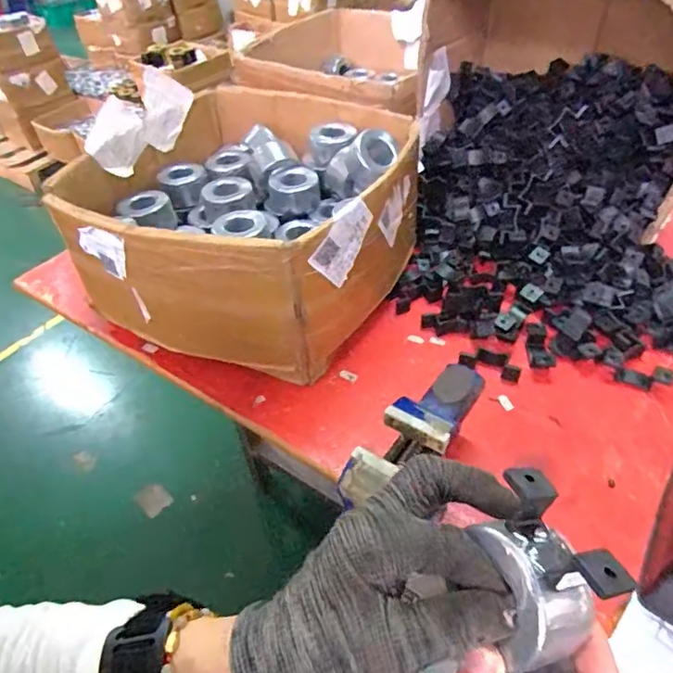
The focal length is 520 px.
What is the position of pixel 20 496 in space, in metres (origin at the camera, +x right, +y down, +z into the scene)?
(-0.862, 0.436, 1.422)

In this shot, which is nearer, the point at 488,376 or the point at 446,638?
the point at 446,638

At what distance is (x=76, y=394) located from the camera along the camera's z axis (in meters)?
1.551

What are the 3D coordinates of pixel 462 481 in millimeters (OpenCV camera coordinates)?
(63, 73, 263)

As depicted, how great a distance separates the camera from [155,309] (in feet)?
1.796

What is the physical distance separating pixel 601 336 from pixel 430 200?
0.939 feet

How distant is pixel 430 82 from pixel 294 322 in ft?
1.426

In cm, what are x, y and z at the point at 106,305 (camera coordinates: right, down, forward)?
(-27.0, -3.6, 61.0)

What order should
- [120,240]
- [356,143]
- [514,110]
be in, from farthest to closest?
[514,110], [356,143], [120,240]

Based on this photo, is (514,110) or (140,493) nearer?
(514,110)

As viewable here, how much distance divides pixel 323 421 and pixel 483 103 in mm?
520

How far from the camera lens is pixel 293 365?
20.97 inches

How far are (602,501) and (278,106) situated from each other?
2.056 feet

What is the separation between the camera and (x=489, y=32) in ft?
2.366

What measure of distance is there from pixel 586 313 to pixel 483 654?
17.27 inches

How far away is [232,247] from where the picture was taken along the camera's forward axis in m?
0.452

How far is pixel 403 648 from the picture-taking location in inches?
8.48

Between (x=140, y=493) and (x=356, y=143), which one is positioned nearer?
(x=356, y=143)

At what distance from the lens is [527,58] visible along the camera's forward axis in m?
0.756

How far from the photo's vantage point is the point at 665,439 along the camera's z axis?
0.492 metres

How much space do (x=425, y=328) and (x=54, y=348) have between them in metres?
1.440

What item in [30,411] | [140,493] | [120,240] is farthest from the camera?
[30,411]

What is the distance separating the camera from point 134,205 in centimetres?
62.1
